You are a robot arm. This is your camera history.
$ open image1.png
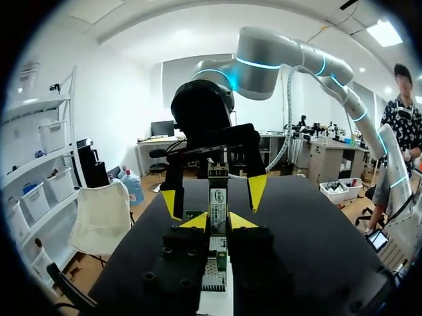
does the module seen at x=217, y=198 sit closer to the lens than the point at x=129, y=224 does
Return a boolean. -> True
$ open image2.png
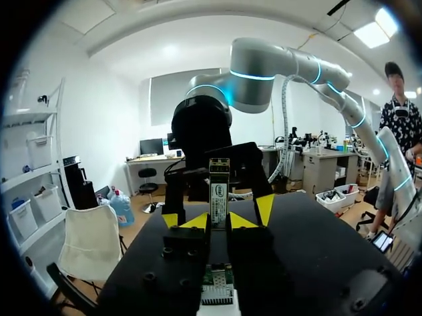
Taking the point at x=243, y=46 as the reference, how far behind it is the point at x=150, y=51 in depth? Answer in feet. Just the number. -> 5.6
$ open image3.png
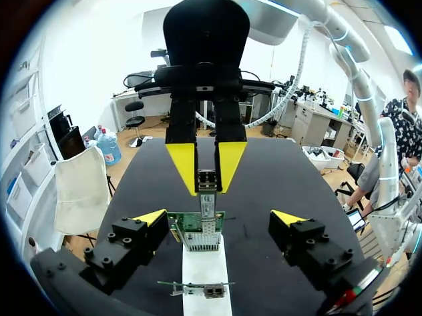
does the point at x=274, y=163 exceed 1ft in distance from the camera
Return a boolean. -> True
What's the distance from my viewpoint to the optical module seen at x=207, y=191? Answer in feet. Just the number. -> 0.4
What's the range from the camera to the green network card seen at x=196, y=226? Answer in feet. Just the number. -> 0.5
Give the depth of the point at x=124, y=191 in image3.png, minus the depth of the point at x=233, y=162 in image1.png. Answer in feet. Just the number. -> -6.2
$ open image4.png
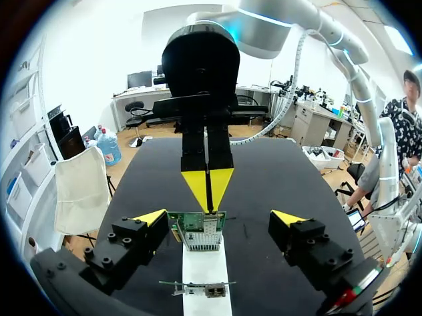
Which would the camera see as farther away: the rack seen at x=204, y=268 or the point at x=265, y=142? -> point at x=265, y=142
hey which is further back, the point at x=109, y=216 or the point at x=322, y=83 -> point at x=322, y=83
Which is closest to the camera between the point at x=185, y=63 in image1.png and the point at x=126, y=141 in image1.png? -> point at x=126, y=141 in image1.png
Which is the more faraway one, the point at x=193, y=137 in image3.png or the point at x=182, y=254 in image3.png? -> point at x=182, y=254 in image3.png
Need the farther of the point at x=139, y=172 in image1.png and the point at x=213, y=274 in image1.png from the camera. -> point at x=139, y=172 in image1.png
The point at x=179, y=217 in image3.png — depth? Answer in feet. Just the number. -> 0.5
